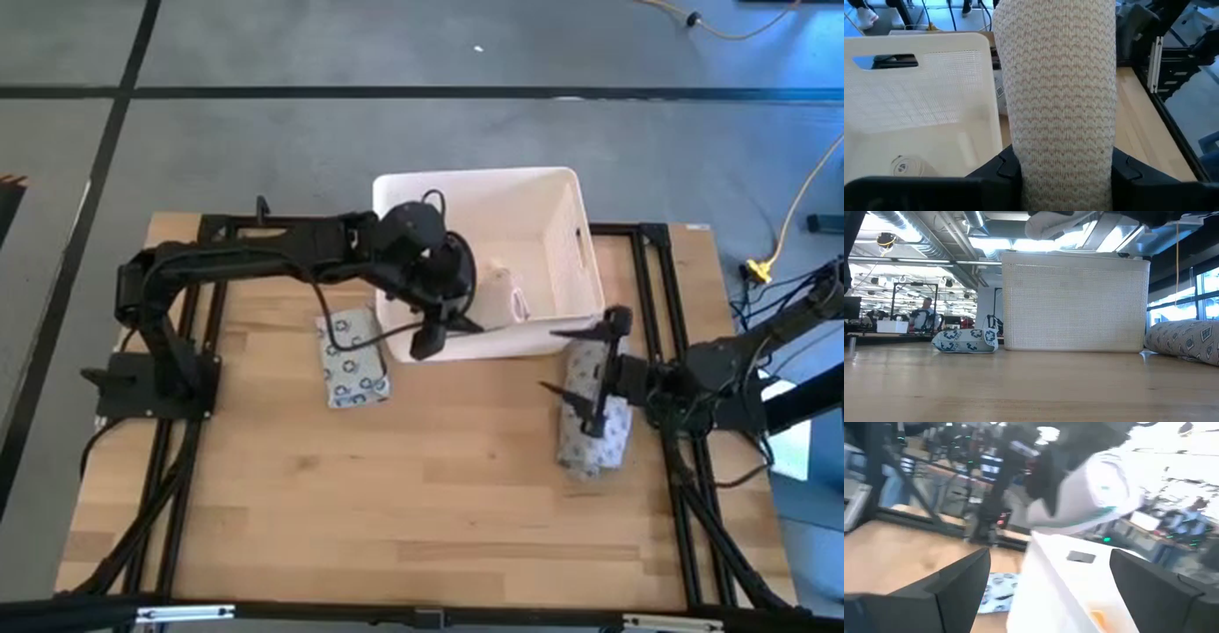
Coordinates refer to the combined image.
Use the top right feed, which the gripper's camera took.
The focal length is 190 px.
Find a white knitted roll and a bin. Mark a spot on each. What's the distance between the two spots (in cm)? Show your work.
White knitted roll: pixel (1061, 88), depth ≈ 6.4 cm
Bin: pixel (920, 76), depth ≈ 30.7 cm
Offset across the image ≈ 19.8 cm
Depth offset = 30.7 - 6.4 = 24.3 cm
Distance = √(offset across the image² + depth offset²) = √(19.8² + 24.3²) = 31.3 cm
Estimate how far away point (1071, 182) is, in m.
0.063
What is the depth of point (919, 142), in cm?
38.4
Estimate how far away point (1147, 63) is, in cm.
57.8
